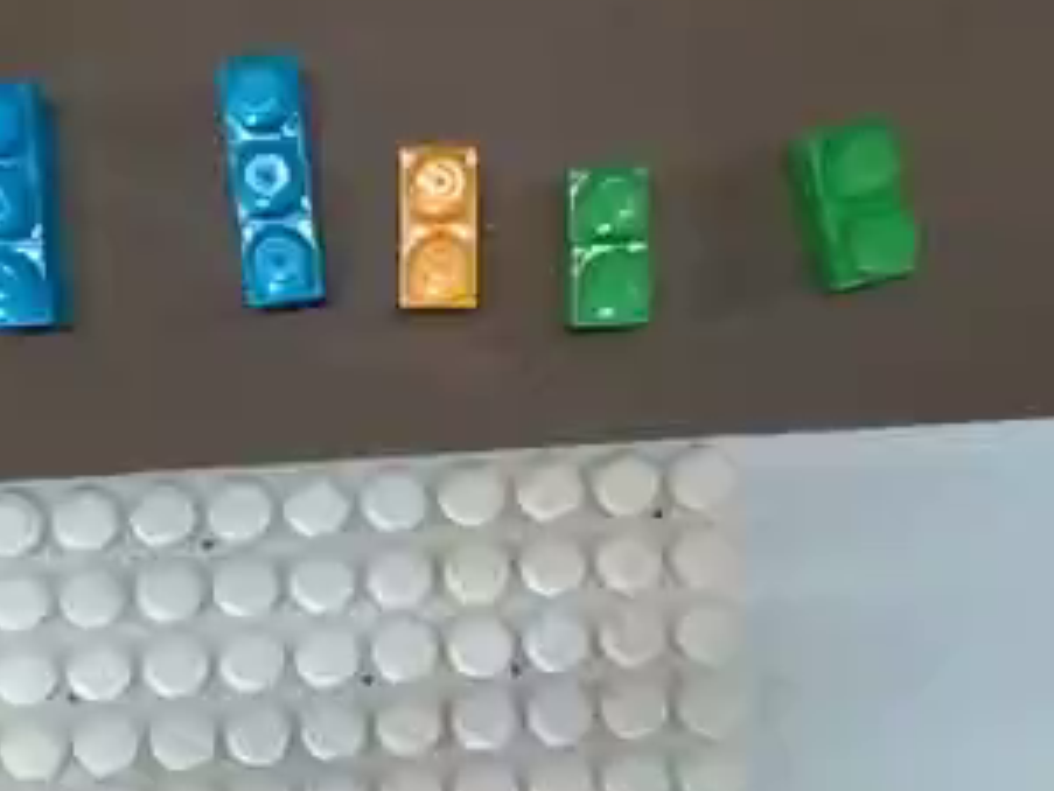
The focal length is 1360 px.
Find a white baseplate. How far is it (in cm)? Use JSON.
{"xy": [271, 768], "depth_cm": 57.1}
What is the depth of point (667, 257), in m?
0.570
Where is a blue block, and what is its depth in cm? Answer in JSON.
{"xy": [264, 113], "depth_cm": 51.2}
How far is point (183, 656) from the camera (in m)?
0.559
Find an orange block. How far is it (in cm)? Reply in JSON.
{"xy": [435, 173], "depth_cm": 51.6}
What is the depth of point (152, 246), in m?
0.571
